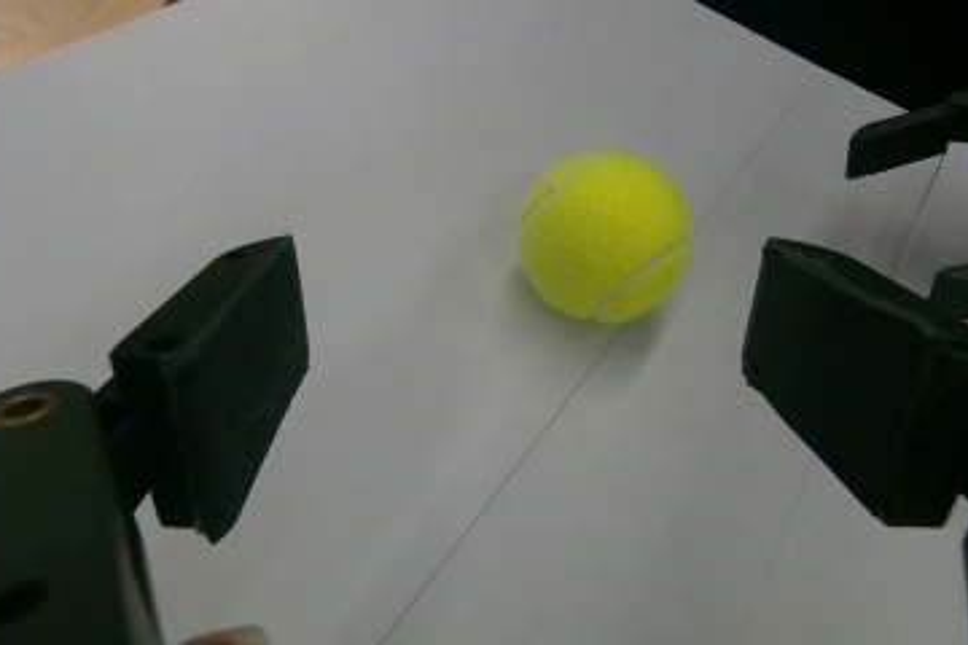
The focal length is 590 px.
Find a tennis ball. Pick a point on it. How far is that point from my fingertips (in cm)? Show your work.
Where the fingertips would meet: pixel (514, 297), depth ≈ 10.8 cm
Tennis ball: pixel (600, 237), depth ≈ 20.3 cm
Forward = object depth - fingertip depth = 20.3 - 10.8 = 9.5 cm
Right of the fingertips ≈ 3.4 cm
Down from the fingertips ≈ -2.5 cm
Distance = √(forward² + right² + down²) = √(9.5² + 3.4² + (-2.5)²) = 10.4 cm
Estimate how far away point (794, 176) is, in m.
0.334
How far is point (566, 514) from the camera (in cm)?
20.5
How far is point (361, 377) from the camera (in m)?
0.218
